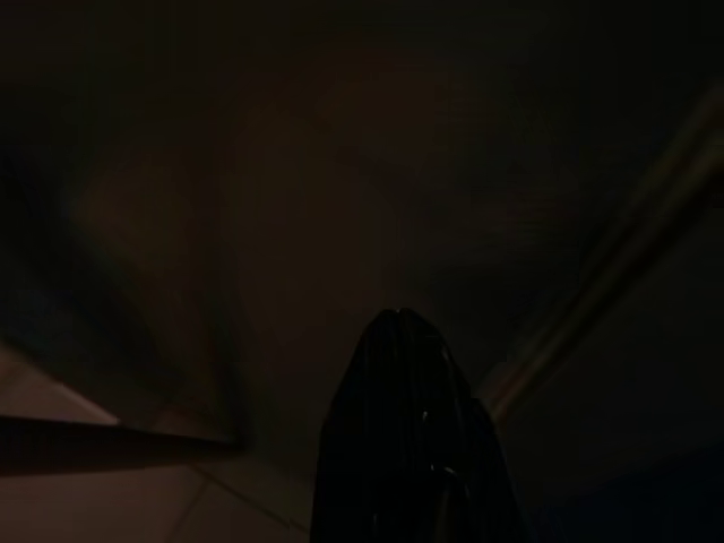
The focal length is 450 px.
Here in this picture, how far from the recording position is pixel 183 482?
2.767 ft

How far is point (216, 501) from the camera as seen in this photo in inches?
32.60

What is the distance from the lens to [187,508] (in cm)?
82.0

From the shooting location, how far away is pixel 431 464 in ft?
0.222
